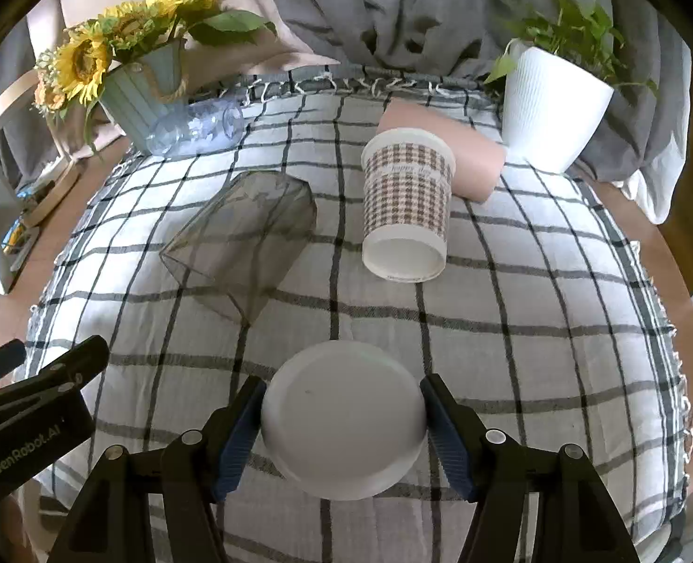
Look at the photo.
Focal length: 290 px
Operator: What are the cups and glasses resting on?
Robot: They are on a table covered with a fringed cloth.
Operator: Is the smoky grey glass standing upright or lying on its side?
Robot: lying on its side
Operator: Give the depth of the surface at <249, 525> relative to the camera. Answer in inches. Number only.
Robot: 4.2
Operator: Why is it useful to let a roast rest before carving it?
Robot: Resting helps the meat keep more of its juices when it is cut.
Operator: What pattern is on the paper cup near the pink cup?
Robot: It has a brown and white checked pattern.
